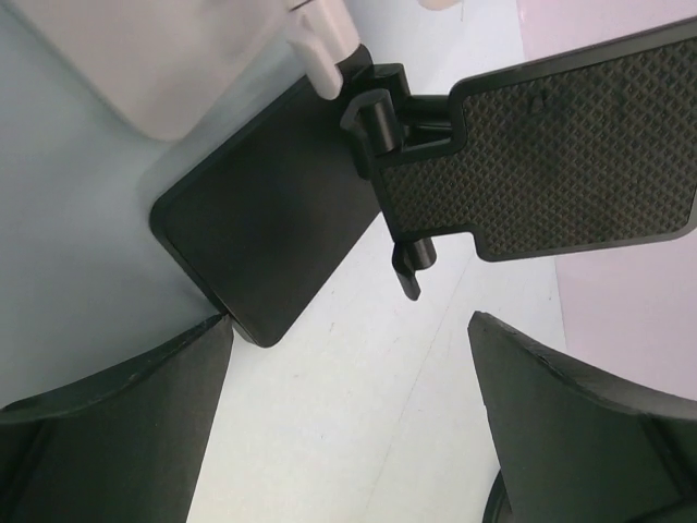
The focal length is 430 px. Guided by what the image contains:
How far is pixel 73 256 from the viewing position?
0.363ft

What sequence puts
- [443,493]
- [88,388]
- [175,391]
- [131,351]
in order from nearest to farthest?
[88,388] < [175,391] < [131,351] < [443,493]

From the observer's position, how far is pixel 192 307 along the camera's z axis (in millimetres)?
141

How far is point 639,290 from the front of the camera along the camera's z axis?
495 mm

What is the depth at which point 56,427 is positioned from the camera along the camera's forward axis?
64 millimetres

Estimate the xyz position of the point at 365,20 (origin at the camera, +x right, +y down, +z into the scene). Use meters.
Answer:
(0.006, -0.104, 0.180)

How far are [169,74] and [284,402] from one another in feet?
0.439

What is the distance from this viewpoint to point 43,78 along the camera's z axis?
9.8 cm

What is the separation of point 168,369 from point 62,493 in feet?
0.123

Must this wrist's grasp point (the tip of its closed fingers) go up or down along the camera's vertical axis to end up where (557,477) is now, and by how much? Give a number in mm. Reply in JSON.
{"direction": "down", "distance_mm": 26}

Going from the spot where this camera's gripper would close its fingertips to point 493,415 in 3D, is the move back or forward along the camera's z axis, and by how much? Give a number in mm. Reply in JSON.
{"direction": "back", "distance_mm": 26}

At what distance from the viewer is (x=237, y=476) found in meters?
0.172

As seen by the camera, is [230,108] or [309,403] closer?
[230,108]

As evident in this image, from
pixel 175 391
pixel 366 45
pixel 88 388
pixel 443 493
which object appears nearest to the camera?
pixel 88 388

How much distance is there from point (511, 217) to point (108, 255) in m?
0.117

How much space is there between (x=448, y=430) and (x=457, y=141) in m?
0.287

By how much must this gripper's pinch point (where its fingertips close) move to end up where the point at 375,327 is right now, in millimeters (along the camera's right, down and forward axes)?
(14, 16, 82)

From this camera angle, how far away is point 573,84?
0.342 ft

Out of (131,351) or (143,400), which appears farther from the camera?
(131,351)

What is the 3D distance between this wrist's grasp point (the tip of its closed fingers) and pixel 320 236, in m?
0.040

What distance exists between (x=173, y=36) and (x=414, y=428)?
0.269 m

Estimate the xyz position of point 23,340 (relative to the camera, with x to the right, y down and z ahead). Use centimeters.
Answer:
(-8.2, 1.9, 10.5)

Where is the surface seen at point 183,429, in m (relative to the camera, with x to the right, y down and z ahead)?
(-0.044, 0.043, 0.111)

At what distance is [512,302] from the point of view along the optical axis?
0.417m

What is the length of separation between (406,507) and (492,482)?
23.0cm

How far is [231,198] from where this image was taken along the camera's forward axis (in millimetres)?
138

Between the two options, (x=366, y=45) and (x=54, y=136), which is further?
(x=366, y=45)
